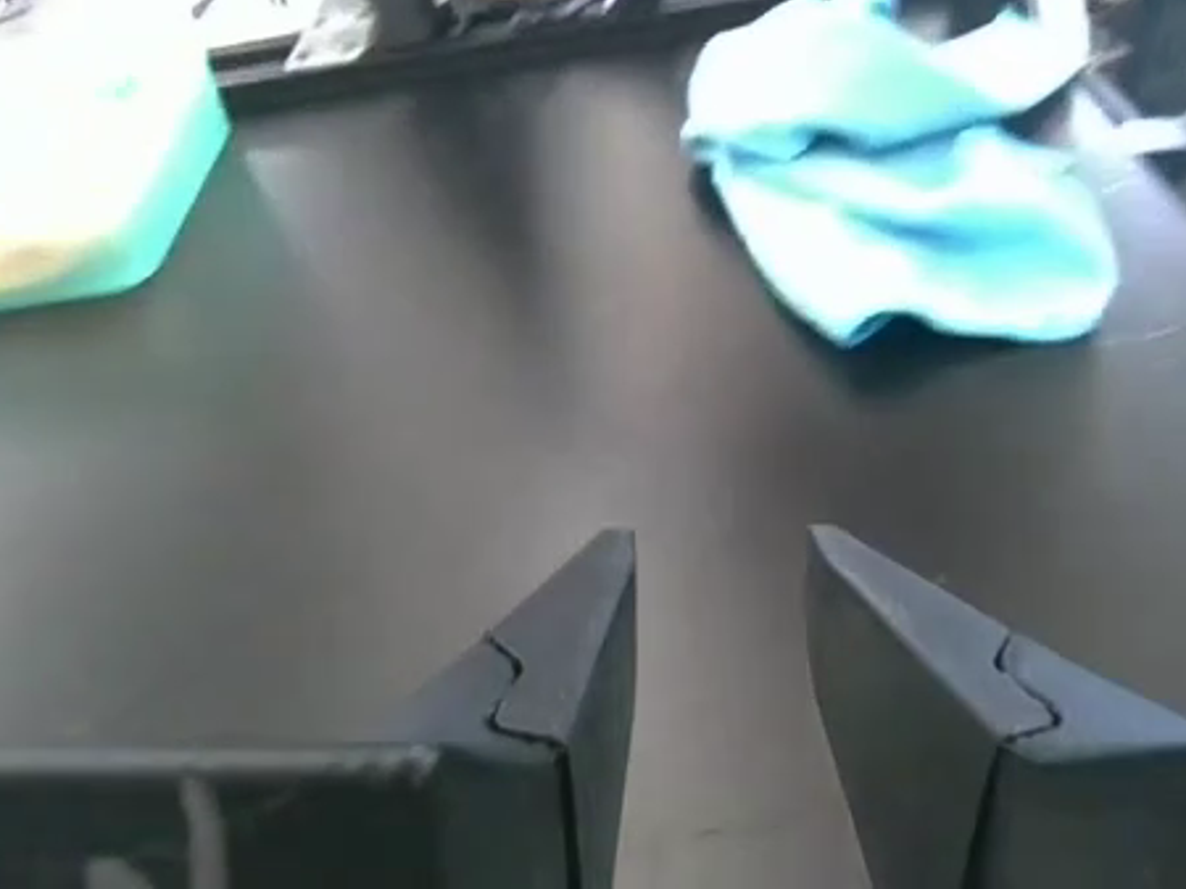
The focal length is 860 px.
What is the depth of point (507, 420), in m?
0.330
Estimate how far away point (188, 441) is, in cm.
34.7
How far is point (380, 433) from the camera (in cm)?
33.4
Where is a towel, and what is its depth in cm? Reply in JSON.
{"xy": [910, 214], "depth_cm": 34.5}
